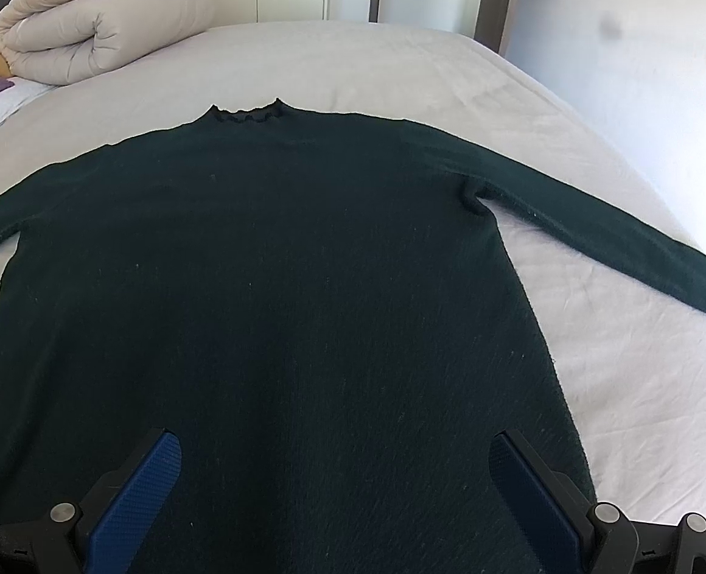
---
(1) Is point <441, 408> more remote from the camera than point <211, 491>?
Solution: yes
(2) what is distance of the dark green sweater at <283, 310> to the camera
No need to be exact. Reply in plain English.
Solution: Somewhere near 251 mm.
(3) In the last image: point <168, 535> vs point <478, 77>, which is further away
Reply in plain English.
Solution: Farther: point <478, 77>
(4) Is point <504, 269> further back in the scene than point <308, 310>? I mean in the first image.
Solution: yes
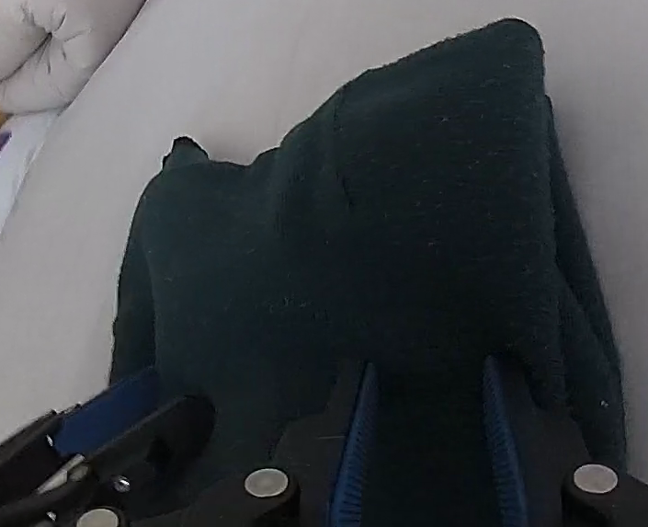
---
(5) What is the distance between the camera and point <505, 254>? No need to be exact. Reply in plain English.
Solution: 110 mm or so.
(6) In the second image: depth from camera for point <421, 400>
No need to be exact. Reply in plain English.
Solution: Approximately 118 mm.
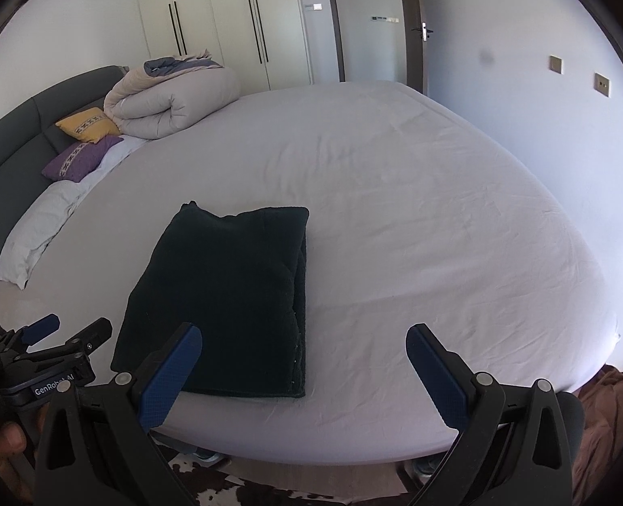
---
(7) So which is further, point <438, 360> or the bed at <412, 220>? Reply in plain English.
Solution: It would be the bed at <412, 220>.
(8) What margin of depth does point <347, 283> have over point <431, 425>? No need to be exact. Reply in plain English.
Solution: Just about 105 mm.
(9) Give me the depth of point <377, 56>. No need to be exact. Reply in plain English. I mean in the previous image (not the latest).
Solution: It's 218 mm away.
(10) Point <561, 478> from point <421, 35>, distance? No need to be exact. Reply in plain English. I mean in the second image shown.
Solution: 174 mm or so.
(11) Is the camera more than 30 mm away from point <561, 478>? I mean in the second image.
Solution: yes
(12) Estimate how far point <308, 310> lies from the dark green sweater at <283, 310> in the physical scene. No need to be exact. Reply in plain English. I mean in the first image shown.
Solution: Looks like 17 mm.
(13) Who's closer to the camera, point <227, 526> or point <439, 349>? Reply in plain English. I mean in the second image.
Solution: Should be point <227, 526>.
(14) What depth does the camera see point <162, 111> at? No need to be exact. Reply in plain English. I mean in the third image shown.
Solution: 787 mm from the camera.
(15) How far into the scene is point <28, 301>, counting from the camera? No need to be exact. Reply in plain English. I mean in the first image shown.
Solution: Roughly 241 mm.
